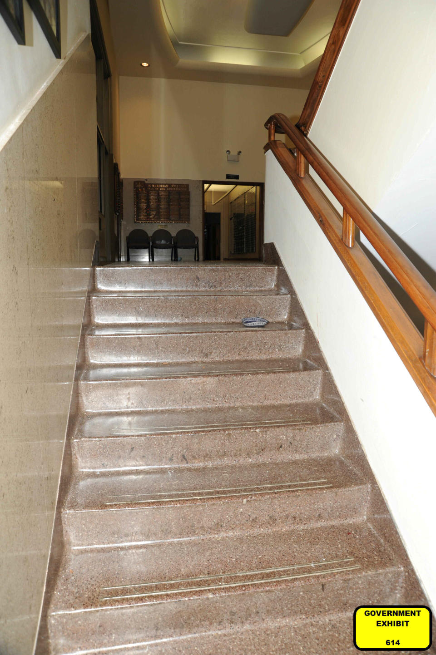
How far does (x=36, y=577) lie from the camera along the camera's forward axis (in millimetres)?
1303

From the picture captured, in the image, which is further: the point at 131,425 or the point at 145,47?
the point at 145,47

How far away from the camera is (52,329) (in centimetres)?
164

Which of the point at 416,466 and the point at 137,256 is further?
the point at 137,256

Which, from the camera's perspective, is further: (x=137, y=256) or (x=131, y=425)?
(x=137, y=256)

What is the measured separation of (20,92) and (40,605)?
154 cm

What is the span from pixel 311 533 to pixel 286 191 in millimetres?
2139

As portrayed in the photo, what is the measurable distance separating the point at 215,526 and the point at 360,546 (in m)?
0.55

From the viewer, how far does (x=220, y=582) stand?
1.44 meters

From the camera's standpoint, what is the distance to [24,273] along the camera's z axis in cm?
129

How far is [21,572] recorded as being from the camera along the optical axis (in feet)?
3.82

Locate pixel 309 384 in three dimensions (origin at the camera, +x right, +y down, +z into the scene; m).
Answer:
(0.49, 0.30, 2.26)

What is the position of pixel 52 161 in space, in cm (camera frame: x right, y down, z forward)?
(-67, -67, 172)

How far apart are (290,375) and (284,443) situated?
40cm

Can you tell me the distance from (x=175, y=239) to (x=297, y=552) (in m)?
6.49

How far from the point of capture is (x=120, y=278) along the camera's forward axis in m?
2.95

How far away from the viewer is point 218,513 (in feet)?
5.40

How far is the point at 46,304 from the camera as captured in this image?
157 cm

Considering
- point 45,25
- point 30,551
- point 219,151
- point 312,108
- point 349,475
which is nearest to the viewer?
point 30,551

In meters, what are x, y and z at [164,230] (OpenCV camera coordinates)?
(-0.95, -1.72, 7.54)

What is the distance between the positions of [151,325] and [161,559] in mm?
1408

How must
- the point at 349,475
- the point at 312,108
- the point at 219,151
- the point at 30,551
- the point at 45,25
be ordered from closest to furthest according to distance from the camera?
the point at 30,551 < the point at 45,25 < the point at 349,475 < the point at 312,108 < the point at 219,151

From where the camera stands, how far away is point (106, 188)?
5.39 metres
